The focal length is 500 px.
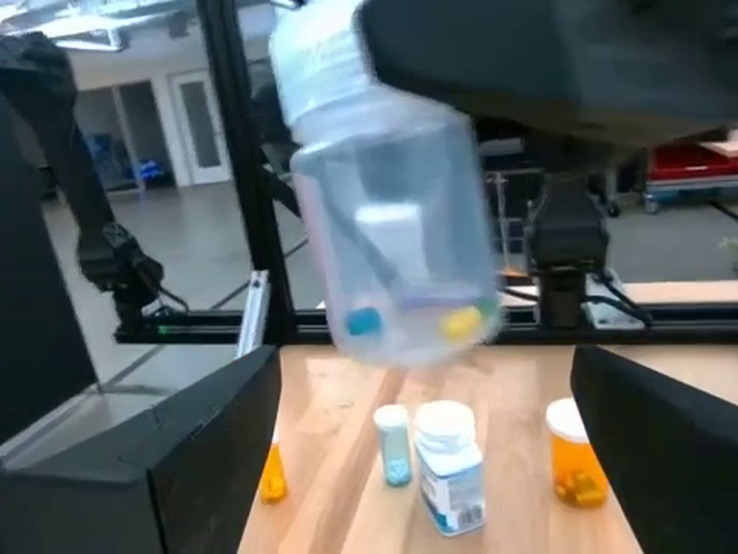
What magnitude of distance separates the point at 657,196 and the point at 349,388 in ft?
12.456

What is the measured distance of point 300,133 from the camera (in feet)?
0.290

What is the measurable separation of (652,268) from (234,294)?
2.446 meters

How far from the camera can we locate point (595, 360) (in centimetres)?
9.6

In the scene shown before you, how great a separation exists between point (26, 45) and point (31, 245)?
5.664 feet

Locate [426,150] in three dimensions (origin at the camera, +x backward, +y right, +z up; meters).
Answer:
(-0.083, 0.010, 0.021)

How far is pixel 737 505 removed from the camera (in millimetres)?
62

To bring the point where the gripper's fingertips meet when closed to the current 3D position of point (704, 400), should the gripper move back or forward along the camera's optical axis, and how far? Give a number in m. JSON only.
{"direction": "back", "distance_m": 0.033}

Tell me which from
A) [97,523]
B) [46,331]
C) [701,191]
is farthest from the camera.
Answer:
[701,191]

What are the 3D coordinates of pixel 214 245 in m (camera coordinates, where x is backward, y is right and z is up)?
(-3.976, -1.230, 0.250)

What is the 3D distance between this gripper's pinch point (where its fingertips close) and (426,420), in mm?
249

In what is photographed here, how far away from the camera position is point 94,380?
2.348m

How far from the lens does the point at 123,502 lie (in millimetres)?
53

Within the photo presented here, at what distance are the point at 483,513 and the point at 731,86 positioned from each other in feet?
1.059

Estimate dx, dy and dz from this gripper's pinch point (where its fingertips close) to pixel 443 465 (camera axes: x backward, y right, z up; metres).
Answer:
(-0.221, 0.038, -0.107)

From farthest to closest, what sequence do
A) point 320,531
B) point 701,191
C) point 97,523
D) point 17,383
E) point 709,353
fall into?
point 701,191 > point 17,383 > point 709,353 > point 320,531 > point 97,523

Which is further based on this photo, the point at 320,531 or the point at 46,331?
the point at 46,331

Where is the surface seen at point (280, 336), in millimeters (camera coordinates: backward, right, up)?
(-670, -118, -80)

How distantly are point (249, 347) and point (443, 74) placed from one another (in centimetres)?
56.6

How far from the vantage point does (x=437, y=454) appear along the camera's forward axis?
33.3cm

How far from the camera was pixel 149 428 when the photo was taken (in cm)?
6.8

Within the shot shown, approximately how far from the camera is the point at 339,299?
9.1 centimetres

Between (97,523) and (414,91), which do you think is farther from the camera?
(414,91)

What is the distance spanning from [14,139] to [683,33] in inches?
96.99

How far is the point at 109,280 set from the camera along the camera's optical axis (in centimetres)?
71.2

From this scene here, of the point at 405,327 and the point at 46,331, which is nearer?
the point at 405,327

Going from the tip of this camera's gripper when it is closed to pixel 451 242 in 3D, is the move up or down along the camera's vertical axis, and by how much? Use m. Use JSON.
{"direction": "up", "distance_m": 0.025}
